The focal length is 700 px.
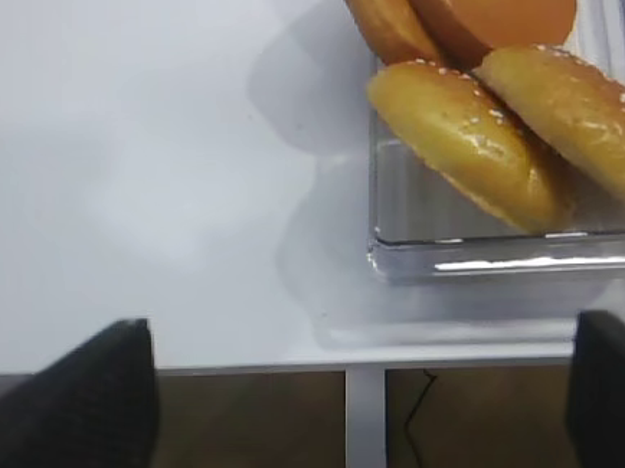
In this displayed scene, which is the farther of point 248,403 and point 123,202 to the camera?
point 248,403

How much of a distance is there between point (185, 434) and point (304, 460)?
204 millimetres

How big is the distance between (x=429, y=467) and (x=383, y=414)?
0.330ft

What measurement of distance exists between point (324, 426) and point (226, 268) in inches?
31.99

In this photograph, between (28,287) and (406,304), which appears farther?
(28,287)

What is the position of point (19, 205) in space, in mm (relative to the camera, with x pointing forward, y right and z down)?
(376, -150, -15)

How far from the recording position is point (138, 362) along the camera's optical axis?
11.4 centimetres

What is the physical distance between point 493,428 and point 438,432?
0.081 m

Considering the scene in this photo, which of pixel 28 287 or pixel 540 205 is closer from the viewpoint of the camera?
pixel 540 205

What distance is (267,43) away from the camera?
1.245ft

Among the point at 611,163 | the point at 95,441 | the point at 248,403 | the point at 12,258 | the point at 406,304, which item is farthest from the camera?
the point at 248,403

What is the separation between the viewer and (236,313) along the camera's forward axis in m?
0.325

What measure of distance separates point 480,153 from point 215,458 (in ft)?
3.254

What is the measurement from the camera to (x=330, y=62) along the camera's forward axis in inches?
14.37

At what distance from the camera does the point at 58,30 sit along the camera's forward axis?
0.416 metres

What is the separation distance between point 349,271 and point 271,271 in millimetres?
37

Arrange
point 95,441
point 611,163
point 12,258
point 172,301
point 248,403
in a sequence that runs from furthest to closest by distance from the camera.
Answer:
point 248,403, point 12,258, point 172,301, point 611,163, point 95,441

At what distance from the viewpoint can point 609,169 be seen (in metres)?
0.224

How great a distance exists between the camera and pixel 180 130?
1.218 ft

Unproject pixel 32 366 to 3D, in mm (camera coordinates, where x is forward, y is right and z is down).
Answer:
(339, -129, 61)

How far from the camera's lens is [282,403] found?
112.4 centimetres

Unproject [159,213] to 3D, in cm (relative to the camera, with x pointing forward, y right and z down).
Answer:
(35.5, -7.6, -1.0)

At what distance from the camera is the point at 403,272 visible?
266 millimetres
